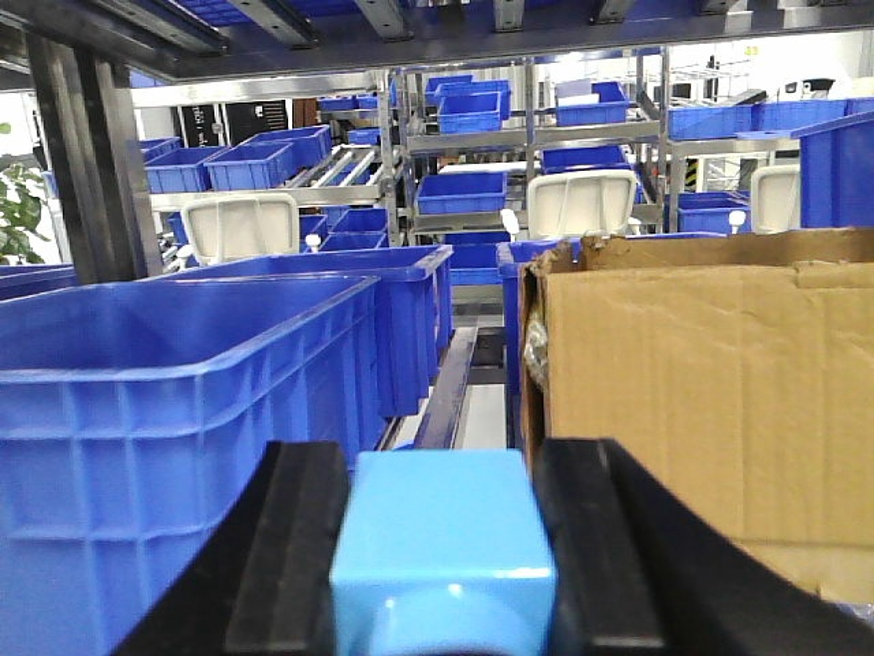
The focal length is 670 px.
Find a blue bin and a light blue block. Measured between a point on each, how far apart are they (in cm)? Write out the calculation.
Blue bin: at (178, 397), depth ≈ 30.8 cm
Light blue block: at (444, 547), depth ≈ 8.8 cm
Offset across the image ≈ 12.0 cm
Depth offset = 30.8 − 8.8 = 22.0 cm
Straight-line distance = √(offset across the image² + depth offset²) = √(12.0² + 22.0²) = 25.1 cm
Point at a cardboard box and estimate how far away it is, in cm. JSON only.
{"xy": [710, 397], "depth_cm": 38.4}
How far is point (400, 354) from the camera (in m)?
0.736
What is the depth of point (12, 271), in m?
1.110
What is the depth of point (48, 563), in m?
0.331
